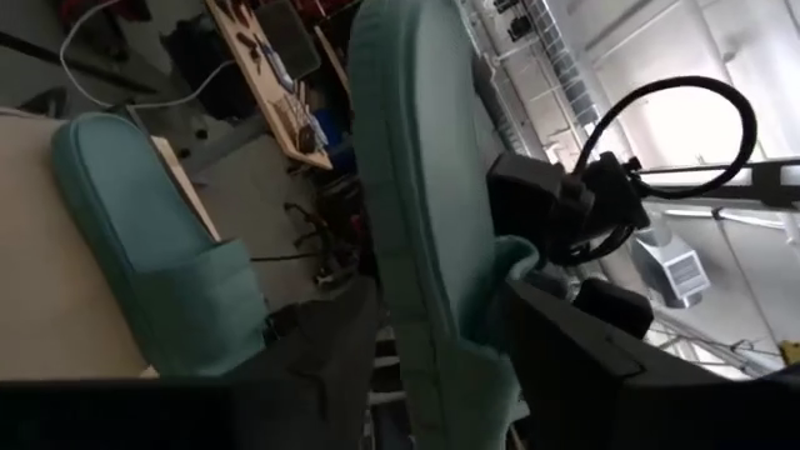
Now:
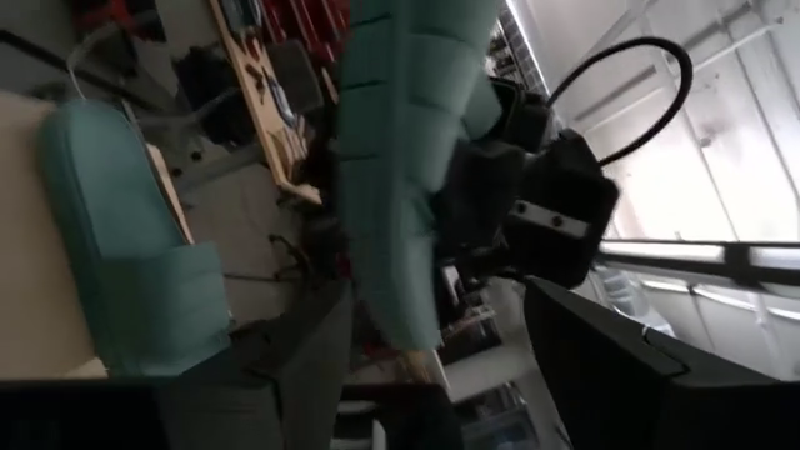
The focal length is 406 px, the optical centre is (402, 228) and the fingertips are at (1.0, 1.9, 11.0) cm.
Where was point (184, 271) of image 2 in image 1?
[218, 274]
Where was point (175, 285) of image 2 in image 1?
[211, 289]
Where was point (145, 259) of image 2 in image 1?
[178, 267]
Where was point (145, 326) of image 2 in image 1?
[189, 332]
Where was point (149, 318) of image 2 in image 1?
[191, 324]
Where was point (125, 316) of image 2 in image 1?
[168, 325]
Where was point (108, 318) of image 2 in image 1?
[152, 328]
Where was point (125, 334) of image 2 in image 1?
[171, 341]
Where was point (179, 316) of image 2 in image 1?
[219, 318]
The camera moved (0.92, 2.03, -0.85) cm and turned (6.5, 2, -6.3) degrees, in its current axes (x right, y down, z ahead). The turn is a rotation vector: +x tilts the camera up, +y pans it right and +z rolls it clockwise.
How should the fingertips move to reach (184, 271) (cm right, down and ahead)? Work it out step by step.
In image 1: (218, 274)
Lens distortion: small
Without the rotation = (218, 274) rotated by (-6.5, -2, 6.3) degrees = (191, 300)
Shift in y = 300 − 271 = 29 px
Pixels from centre = 300 − 228 = 72 px
Depth = (focal length × move down − pixels from centre × move ahead) / shift = (406 × 2.03 − 72 × (-0.85)) / 29 = (824.18 − (-61.2)) / 29 = 885.38 / 29 = 30.5 cm
Right of the camera = (x − centre x) × depth / focal length = (184 − 402) × 30.5 / 406 = -16.4 cm
Down from the camera = (y − centre y) × depth / focal length = (271 − 228) × 30.5 / 406 = 3.2 cm
Offset = (right, down, depth) − fingertips = (-16.4, 3.2, 30.5) − (1.0, 1.9, 11.0) = (-17.4, 1.3, 19.5) cm
Between the fingers? no
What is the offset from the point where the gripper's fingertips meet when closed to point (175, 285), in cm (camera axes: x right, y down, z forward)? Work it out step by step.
In image 1: (211, 289)
Lens distortion: small
Without the rotation = (211, 289) rotated by (-6.5, -2, 6.3) degrees = (181, 315)
Shift in y = 315 − 285 = 30 px
Pixels from centre = 315 − 228 = 87 px
Depth = (focal length × move down − pixels from centre × move ahead) / shift = (406 × 2.03 − 87 × (-0.85)) / 30 = (824.18 − (-73.95)) / 30 = 898.13 / 30 = 29.9 cm
Right of the camera ≈ -16.9 cm
Down from the camera ≈ 4.2 cm
Offset = (right, down, depth) − fingertips = (-16.9, 4.2, 29.9) − (1.0, 1.9, 11.0) = (-17.9, 2.3, 18.9) cm
Between the fingers? no
